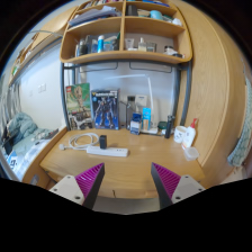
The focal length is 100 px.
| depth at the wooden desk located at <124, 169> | 42.1 centimetres |
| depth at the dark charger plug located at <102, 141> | 48.2 centimetres |
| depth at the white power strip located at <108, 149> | 50.9 centimetres |
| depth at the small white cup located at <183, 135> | 54.4 centimetres |
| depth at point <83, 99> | 66.5 centimetres |
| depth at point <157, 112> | 83.8 centimetres |
